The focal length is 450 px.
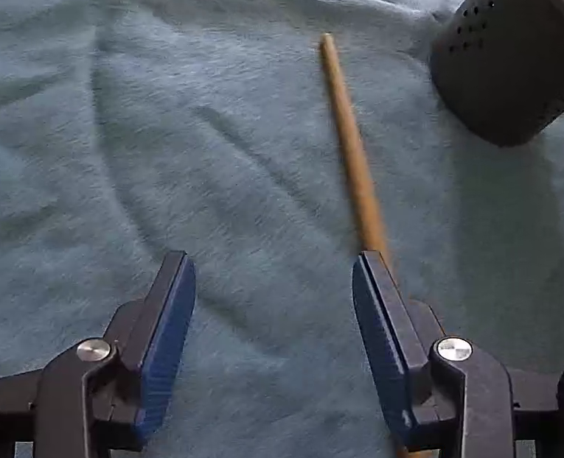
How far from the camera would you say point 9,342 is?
112 mm

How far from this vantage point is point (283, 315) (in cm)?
14.3

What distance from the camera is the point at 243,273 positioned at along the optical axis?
144mm

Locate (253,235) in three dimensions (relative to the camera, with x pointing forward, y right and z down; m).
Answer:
(0.149, -0.009, 0.002)

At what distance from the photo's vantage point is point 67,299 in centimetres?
12.3

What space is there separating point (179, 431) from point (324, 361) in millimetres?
50

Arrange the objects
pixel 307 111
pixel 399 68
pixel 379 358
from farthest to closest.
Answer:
pixel 399 68
pixel 307 111
pixel 379 358

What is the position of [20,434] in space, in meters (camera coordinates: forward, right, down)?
(0.070, -0.049, 0.042)

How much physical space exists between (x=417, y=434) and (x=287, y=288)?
79mm

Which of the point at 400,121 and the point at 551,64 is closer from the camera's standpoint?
the point at 551,64

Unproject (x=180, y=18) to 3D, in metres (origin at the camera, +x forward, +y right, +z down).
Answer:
(0.174, -0.043, -0.088)

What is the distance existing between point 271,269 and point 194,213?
0.101 feet

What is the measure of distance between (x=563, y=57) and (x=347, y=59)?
3.83 inches

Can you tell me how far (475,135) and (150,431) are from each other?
0.19 m

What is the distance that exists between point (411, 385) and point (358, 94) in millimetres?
140

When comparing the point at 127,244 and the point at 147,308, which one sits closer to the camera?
the point at 147,308

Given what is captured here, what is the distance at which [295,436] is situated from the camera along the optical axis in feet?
0.42

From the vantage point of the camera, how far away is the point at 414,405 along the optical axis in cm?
7.5

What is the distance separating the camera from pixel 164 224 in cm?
14.1

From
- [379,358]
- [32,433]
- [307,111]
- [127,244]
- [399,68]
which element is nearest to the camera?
[32,433]

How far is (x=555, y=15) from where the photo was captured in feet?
0.45

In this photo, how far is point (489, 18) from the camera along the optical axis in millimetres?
164

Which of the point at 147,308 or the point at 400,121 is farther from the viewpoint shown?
the point at 400,121
